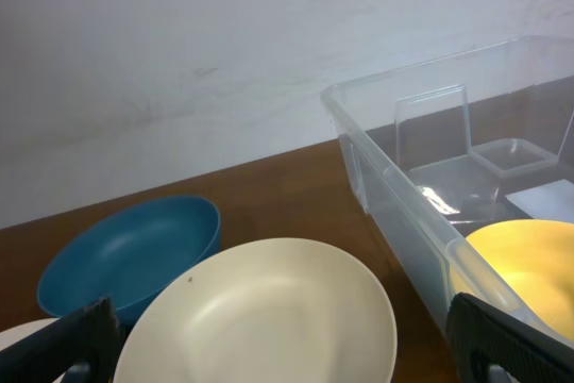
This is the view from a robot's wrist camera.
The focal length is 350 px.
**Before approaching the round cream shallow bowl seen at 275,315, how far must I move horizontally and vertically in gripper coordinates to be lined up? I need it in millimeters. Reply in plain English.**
To line the gripper up with the round cream shallow bowl seen at 275,315 in its own frame, it should move 10 mm to the left and 165 mm down.

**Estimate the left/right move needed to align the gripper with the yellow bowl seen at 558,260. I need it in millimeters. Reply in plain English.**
The left/right gap between the gripper fingers and the yellow bowl seen at 558,260 measures 199 mm to the right.

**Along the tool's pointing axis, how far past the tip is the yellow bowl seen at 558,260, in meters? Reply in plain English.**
Moving straight along its axis, the tool tip reaches the level of the yellow bowl seen at 558,260 after 0.133 m.

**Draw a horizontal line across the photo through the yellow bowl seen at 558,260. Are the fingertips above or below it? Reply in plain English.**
The fingertips appear below the yellow bowl seen at 558,260 in the photo.

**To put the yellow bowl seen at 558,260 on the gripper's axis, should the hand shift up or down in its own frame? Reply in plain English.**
To aim directly at the yellow bowl seen at 558,260, the end effector must shift, in its own frame, down.

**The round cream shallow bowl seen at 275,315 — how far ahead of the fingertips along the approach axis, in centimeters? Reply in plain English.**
The approach depth from the fingertips to the round cream shallow bowl seen at 275,315 is about 16.1 cm.

